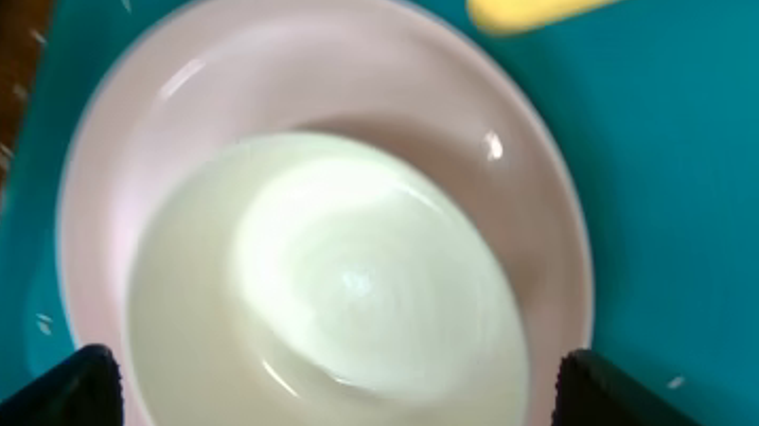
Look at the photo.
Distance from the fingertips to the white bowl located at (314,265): 14.5 cm.
